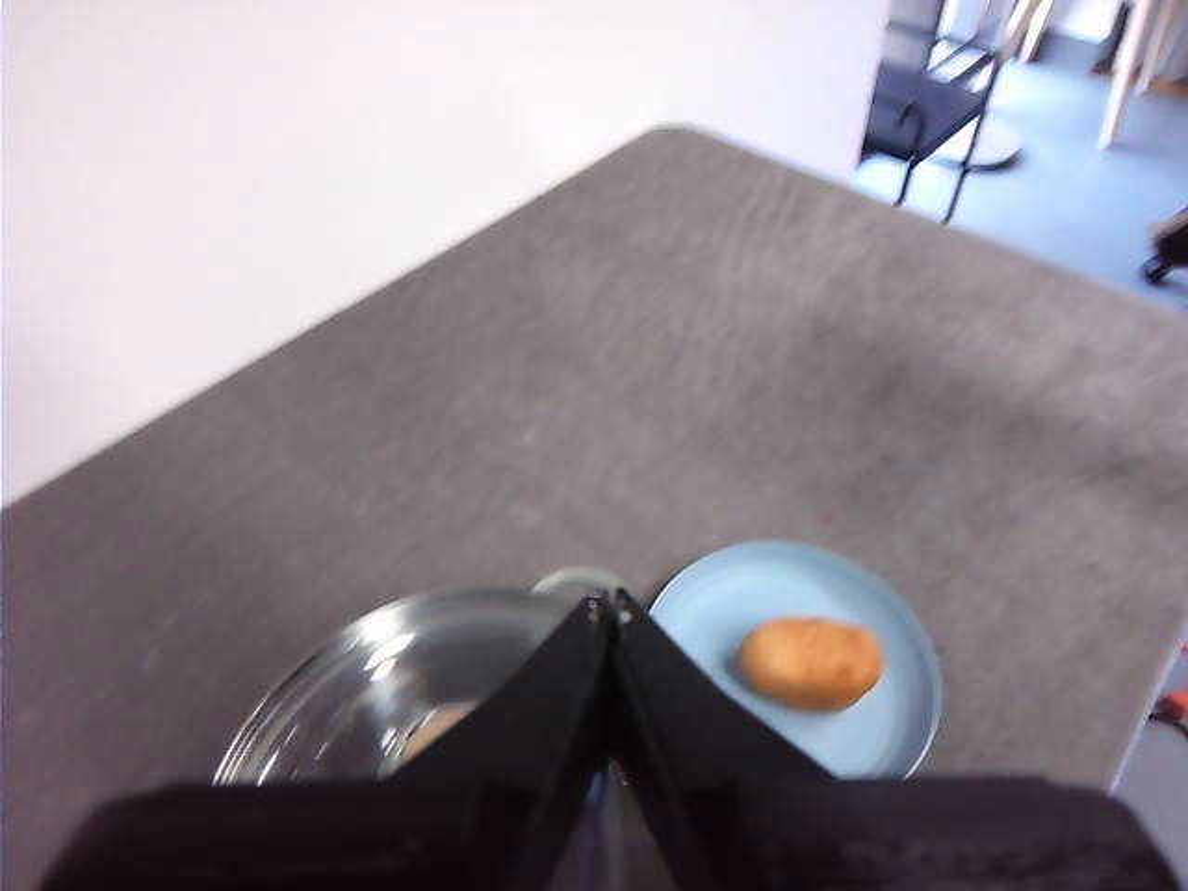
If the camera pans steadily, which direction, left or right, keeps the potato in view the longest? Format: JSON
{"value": "right"}
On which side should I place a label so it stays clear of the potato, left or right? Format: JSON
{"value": "left"}
